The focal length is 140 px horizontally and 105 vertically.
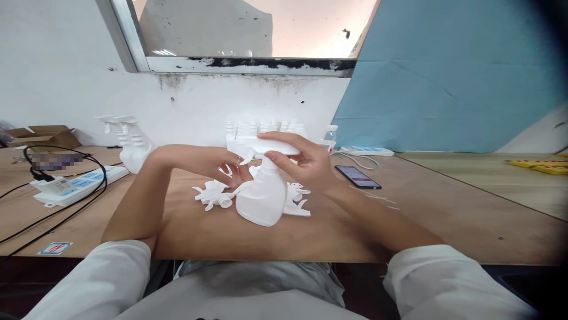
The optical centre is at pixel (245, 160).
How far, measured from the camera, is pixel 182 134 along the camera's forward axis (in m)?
0.708

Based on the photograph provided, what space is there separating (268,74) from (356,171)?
2.006ft

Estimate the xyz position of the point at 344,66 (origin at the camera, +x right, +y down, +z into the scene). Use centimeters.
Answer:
(39.2, -49.4, 55.8)

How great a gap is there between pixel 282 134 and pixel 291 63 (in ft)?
2.019

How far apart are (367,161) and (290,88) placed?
540 mm

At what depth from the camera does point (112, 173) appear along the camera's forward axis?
478 mm

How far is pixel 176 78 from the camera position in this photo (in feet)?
1.839

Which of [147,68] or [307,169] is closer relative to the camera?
[307,169]

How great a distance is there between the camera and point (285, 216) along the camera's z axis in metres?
0.345

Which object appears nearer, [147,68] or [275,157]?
[275,157]

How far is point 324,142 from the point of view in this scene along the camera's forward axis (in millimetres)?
487

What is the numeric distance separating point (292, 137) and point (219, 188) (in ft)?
1.034

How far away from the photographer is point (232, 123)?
617mm

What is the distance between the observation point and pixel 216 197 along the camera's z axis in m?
0.376

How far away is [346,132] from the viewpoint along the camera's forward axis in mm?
719

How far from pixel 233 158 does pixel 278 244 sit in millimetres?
246

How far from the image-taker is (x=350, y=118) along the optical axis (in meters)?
0.664

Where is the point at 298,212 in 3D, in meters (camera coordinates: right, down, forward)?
(0.126, 0.163, 0.334)

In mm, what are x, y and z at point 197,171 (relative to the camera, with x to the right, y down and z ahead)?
(-70, 22, 204)

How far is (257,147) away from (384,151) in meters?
0.867
